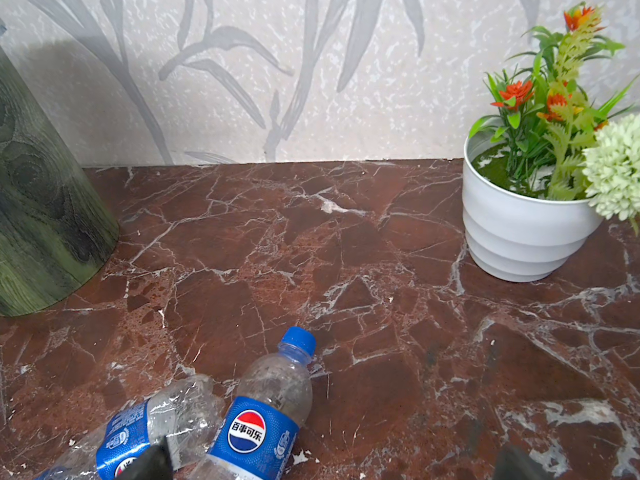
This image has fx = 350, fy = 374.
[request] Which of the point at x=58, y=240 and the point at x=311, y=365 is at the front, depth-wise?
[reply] the point at x=311, y=365
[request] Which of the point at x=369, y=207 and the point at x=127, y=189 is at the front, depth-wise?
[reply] the point at x=369, y=207
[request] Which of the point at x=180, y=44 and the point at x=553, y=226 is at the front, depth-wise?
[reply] the point at x=553, y=226
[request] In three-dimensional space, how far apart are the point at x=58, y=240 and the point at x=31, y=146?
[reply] roughly 4.0 in
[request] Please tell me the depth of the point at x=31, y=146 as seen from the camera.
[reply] roughly 14.9 in
